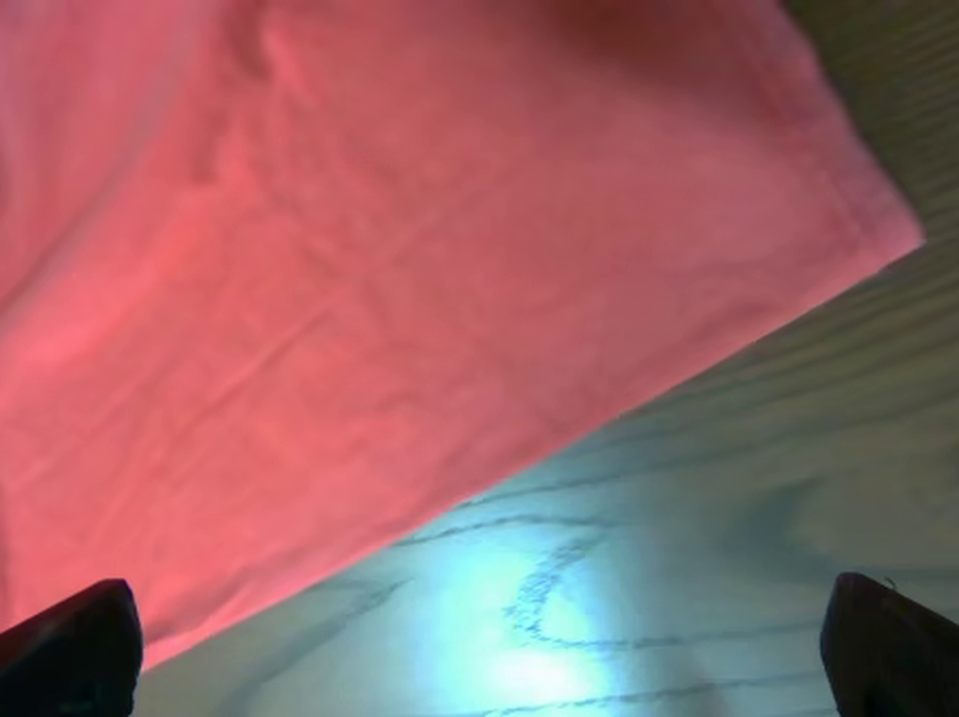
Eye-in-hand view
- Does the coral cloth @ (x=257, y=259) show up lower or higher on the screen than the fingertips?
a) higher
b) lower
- a
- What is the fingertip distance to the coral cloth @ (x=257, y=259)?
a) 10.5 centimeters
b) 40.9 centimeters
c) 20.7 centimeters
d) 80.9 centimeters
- c
